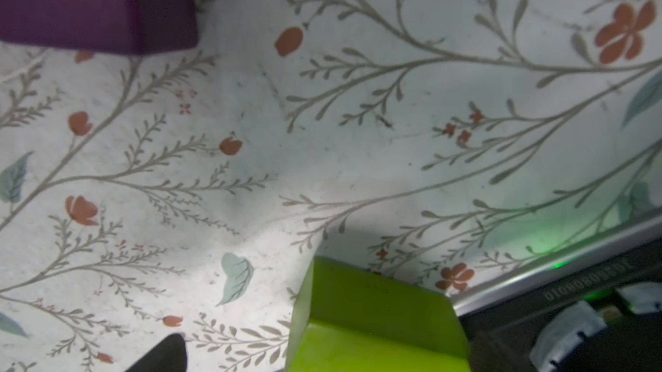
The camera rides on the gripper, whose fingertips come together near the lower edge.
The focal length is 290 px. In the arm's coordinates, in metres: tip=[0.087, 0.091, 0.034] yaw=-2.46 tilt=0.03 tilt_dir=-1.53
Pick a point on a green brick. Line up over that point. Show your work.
Green brick: at (377, 342)
Going straight down, the gripper lands at: (338, 345)
Gap right in the image ≈ 0.013 m
Gap up in the image ≈ 0.001 m
Image right, in the arm's axes = (cos(yaw), sin(yaw)) = (cos(-2.46), sin(-2.46)) = (-0.777, -0.630)
Image up, in the arm's axes = (-sin(yaw), cos(yaw)) = (0.630, -0.777)
Move = gap right × image right + gap up × image up = 0.013 × (-0.777, -0.630) + 0.001 × (0.630, -0.777) = (-0.009, -0.009) m
Target = tip + move = (0.087, 0.091) + (-0.009, -0.009) = (0.078, 0.082) m
Length of the move = √((-0.009)² + (-0.009)²) = 0.013 m
Lined up already (within 0.02 m)? 0.013 < 0.02, so yes
